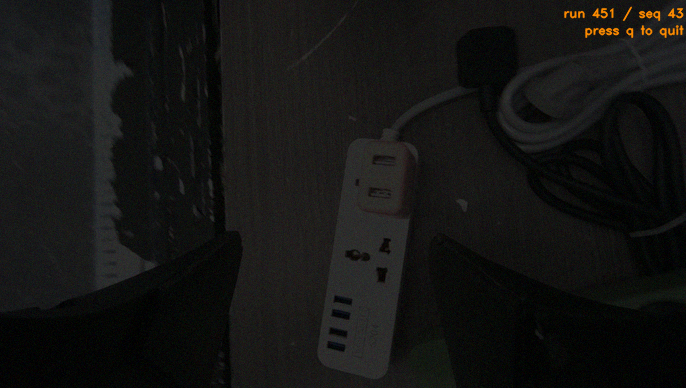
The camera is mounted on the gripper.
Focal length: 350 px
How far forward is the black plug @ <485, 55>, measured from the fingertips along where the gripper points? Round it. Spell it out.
five inches
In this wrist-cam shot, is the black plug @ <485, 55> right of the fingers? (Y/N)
Y
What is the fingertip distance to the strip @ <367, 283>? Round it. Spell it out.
four inches
